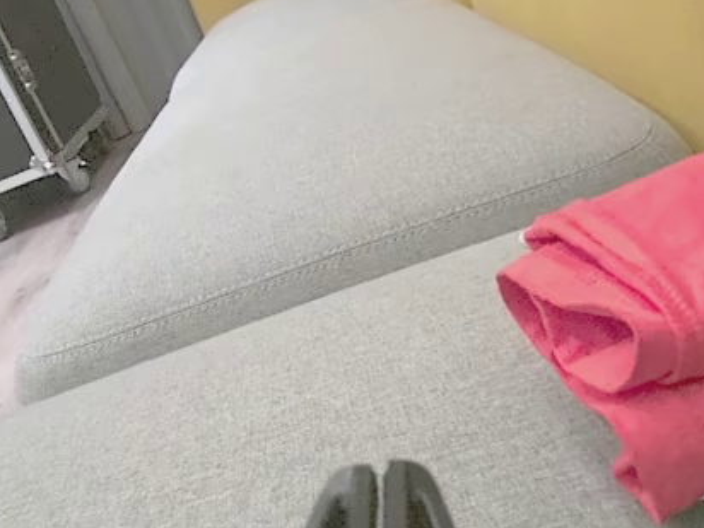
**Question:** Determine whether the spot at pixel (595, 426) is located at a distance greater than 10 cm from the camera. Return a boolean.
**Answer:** True

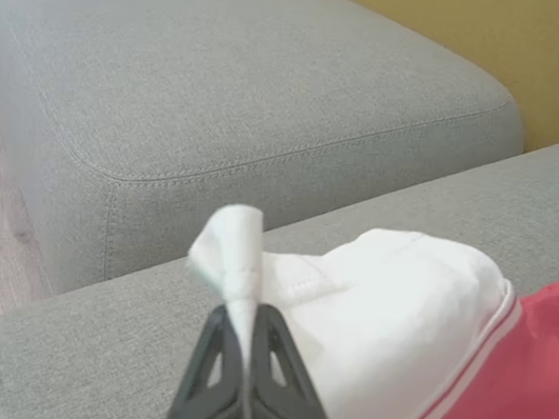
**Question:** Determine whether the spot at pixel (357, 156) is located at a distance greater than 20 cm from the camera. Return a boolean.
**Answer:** True

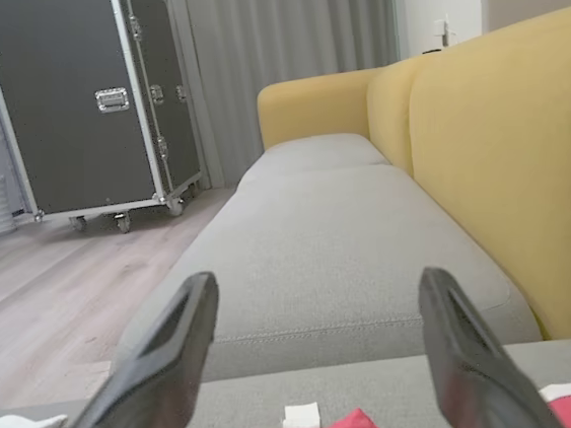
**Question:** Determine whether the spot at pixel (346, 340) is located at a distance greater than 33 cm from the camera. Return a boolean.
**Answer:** True

